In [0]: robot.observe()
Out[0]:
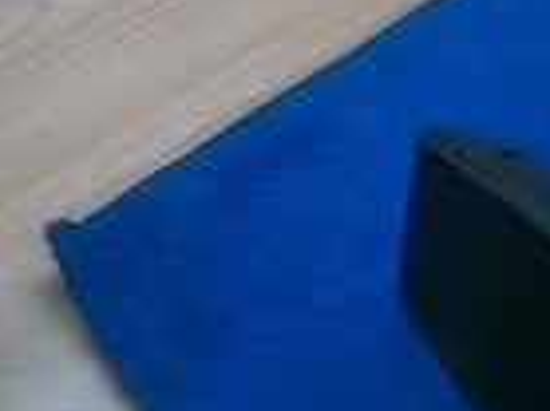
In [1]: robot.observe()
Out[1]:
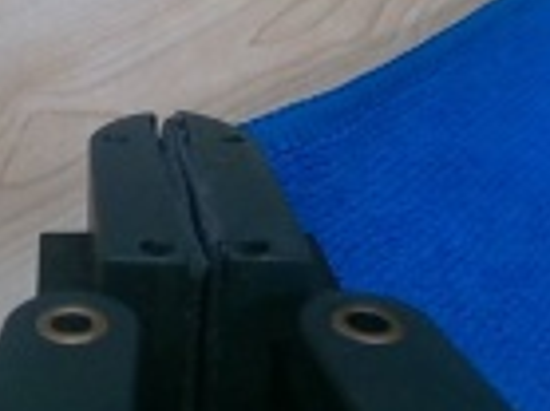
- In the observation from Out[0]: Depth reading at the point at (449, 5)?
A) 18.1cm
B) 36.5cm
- A
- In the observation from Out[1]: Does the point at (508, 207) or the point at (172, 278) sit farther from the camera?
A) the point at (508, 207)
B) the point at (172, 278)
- A
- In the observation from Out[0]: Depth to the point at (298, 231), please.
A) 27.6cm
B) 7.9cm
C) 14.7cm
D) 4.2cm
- C
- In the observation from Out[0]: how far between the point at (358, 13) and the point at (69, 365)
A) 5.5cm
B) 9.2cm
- B
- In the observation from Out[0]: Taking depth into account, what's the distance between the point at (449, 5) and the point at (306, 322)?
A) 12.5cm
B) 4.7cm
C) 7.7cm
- C
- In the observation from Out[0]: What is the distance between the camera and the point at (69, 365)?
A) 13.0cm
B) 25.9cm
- A
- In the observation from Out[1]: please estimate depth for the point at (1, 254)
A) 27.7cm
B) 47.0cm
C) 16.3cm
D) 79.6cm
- C
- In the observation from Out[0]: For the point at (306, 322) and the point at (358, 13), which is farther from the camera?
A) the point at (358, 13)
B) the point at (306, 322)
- A
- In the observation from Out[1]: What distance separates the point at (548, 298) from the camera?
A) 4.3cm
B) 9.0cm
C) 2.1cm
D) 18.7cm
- D
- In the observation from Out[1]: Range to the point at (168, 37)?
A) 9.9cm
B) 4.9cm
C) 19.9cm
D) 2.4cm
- C
